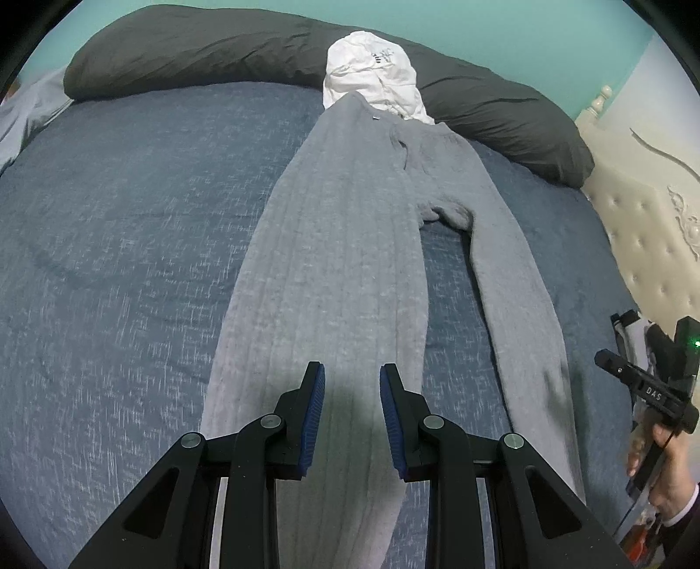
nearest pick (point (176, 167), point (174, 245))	point (174, 245)
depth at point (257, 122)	36.2 cm
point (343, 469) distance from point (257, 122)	49.0 cm
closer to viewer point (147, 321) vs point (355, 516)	point (355, 516)
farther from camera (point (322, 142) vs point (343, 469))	point (322, 142)
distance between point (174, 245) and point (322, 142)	24.6 cm
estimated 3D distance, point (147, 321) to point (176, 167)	21.9 cm
